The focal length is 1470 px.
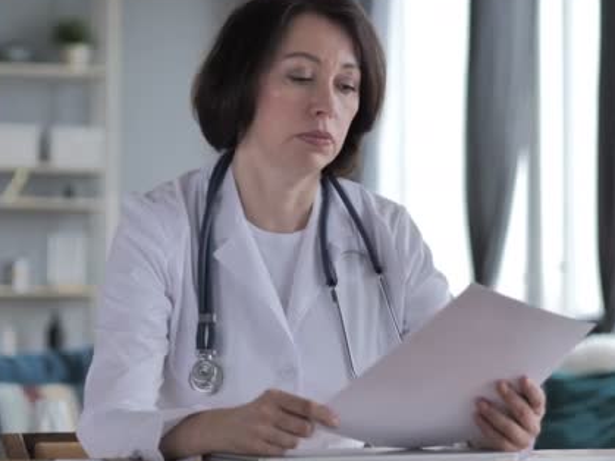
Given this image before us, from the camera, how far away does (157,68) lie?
7059 mm

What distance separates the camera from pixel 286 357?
2217 millimetres

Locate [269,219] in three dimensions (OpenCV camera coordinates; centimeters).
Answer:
(-6, -2, 238)

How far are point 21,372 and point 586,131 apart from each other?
6.41 feet

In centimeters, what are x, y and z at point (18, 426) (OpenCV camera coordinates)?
(-78, 53, 399)

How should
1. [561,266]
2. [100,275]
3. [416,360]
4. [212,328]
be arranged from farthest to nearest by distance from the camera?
[100,275] → [561,266] → [212,328] → [416,360]

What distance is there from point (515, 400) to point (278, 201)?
0.70 meters

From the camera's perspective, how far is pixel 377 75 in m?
2.44

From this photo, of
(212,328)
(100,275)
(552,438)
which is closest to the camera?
(212,328)

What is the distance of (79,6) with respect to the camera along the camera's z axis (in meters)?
7.03

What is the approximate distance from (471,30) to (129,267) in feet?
9.90

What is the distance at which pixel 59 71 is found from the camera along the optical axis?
6675 millimetres

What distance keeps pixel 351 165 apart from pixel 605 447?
1.34 m

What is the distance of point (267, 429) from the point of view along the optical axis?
1700mm

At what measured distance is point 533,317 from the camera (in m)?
1.68

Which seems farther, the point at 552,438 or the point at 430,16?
the point at 430,16

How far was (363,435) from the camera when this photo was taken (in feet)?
5.76

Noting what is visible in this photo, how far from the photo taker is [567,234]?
16.0 ft

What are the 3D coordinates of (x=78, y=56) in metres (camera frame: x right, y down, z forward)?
(-1.04, -0.79, 6.74)

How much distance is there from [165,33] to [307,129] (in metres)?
4.93

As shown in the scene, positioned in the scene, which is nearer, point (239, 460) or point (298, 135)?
point (239, 460)

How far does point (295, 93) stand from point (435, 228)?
136 inches

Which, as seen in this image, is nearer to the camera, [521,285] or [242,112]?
[242,112]
